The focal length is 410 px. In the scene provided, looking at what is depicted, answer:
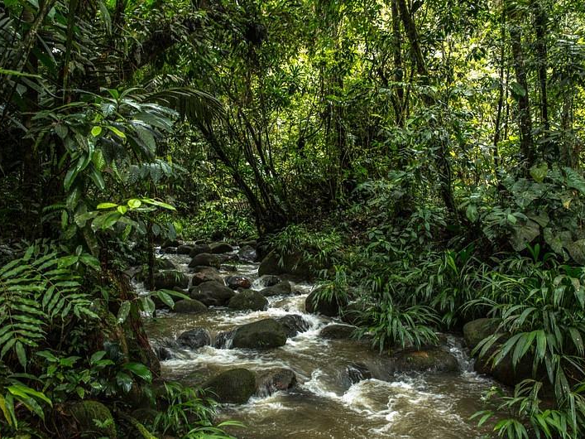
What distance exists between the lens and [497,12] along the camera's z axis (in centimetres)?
660

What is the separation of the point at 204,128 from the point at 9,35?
6.37 m

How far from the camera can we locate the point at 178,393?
3.08 m

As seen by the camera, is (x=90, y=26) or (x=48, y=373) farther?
(x=90, y=26)

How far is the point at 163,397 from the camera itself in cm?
313

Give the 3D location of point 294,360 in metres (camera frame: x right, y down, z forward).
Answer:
(0.03, 1.71, 4.91)

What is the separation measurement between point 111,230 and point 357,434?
2.54 meters

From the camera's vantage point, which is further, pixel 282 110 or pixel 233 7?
pixel 282 110

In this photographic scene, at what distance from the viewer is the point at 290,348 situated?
5.31 m

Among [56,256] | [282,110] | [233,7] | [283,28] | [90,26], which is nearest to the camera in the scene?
[56,256]

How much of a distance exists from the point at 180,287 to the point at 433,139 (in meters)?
5.20

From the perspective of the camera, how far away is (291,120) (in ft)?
32.2

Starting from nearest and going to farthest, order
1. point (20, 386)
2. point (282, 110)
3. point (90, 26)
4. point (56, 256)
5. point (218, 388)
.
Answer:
point (20, 386), point (56, 256), point (90, 26), point (218, 388), point (282, 110)

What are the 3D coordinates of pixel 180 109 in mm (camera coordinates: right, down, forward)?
(-991, -973, 3607)

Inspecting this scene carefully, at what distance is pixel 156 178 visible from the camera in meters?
2.43

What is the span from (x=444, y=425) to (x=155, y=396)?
244 centimetres

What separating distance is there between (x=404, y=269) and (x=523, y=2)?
3.98m

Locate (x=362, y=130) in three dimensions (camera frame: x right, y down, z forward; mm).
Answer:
(1636, -2095, 9543)

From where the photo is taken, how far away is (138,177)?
264 centimetres

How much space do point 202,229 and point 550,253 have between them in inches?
401

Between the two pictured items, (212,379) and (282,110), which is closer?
(212,379)

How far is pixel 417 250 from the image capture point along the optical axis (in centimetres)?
636

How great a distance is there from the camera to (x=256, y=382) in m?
4.07
